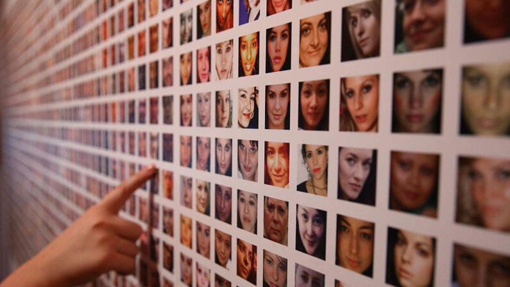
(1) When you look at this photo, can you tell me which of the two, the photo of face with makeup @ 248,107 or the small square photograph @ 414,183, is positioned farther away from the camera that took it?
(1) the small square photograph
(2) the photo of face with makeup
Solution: (2) the photo of face with makeup
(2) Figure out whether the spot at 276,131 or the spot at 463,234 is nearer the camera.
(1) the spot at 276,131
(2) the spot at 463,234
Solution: (2) the spot at 463,234
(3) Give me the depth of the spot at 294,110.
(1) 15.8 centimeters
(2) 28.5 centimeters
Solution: (2) 28.5 centimeters
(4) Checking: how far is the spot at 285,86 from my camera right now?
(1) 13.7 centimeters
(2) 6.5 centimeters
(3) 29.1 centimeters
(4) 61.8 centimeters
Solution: (3) 29.1 centimeters
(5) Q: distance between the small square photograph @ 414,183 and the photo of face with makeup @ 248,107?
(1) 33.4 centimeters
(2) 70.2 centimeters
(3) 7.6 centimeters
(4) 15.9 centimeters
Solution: (4) 15.9 centimeters
